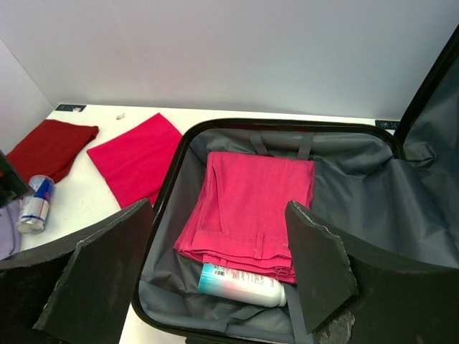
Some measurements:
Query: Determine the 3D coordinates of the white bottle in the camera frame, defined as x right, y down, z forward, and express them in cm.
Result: (-0.9, 16.2, 42.7)
